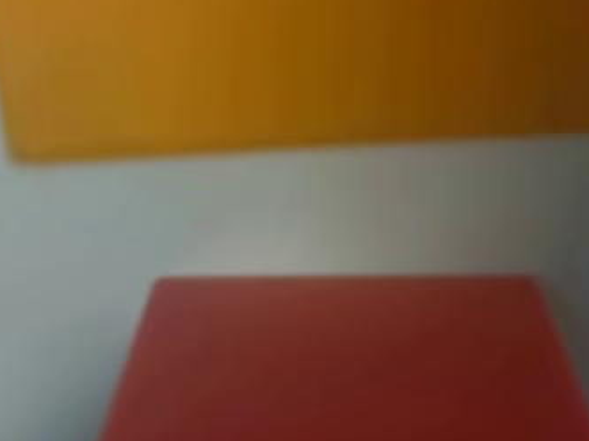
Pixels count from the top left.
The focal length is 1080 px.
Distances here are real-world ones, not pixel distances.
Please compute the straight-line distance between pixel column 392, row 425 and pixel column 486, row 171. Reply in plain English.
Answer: Best guess: 3.3 cm.
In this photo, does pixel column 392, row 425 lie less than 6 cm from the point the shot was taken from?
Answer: No
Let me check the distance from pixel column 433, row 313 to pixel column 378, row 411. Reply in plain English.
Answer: The distance is about 1.8 cm.
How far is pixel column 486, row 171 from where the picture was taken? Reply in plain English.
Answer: 12.3 cm or so.
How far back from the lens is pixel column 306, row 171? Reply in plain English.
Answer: Roughly 12.3 cm.
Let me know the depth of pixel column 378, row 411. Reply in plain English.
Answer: Roughly 10.9 cm from the viewpoint.
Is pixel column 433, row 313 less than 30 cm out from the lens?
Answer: Yes
